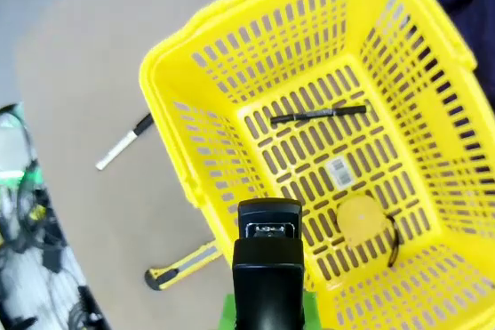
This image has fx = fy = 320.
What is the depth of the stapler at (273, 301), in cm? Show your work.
Actual span ≈ 2.5 cm
Edge pixels: (236, 302), (302, 301)
Span in the image = sqrt((302 - 236)^2 + (302 - 301)^2) = 66 px
Depth = focal length * actual span / span in the image = 320 * 2.5 / 66 = 12.1 cm
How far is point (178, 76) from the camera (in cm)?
27.6
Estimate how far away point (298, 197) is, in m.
0.422
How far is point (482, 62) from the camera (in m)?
0.303
